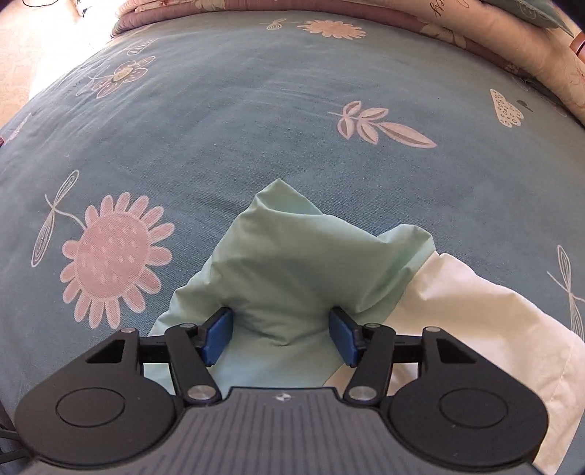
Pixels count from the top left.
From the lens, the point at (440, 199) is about 216 mm away.
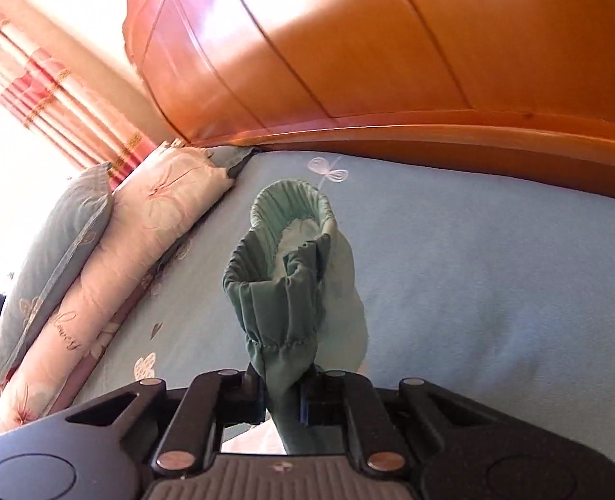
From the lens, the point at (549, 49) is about 187 mm away.
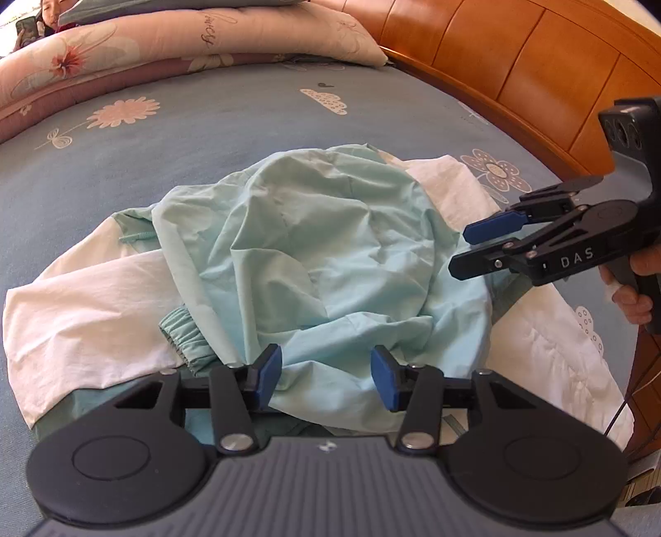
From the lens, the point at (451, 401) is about 86 mm away.
